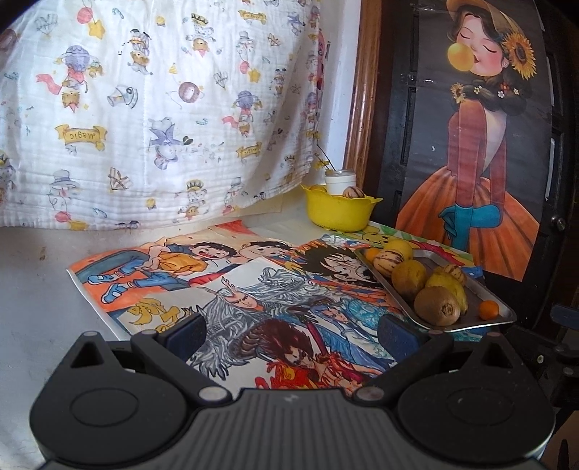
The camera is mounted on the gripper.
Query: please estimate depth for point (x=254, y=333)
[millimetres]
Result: 236 mm
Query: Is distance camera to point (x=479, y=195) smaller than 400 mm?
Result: no
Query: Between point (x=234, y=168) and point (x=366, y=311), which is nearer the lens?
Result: point (x=366, y=311)
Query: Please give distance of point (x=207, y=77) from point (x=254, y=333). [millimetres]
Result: 377 mm
